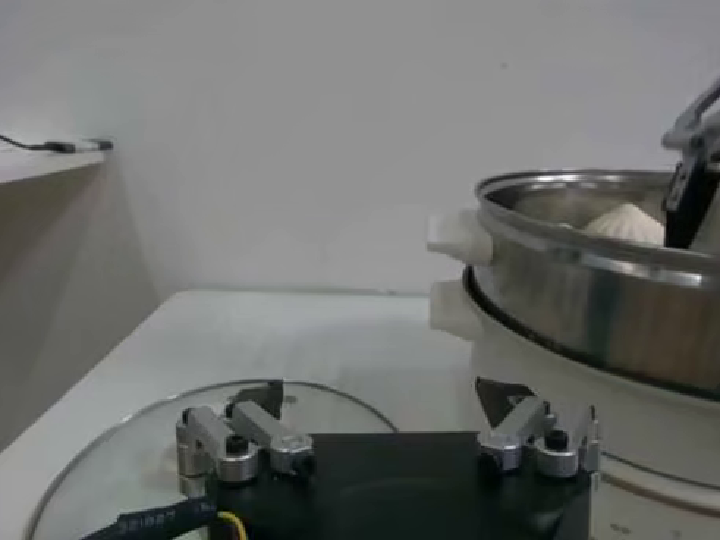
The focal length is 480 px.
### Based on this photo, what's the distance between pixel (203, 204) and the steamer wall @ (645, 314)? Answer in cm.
61.3

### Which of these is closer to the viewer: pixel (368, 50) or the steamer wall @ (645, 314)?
steamer wall @ (645, 314)

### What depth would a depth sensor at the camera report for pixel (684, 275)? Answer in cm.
22.5

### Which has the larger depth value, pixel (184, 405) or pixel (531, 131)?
pixel (531, 131)

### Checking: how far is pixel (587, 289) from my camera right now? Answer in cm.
25.7

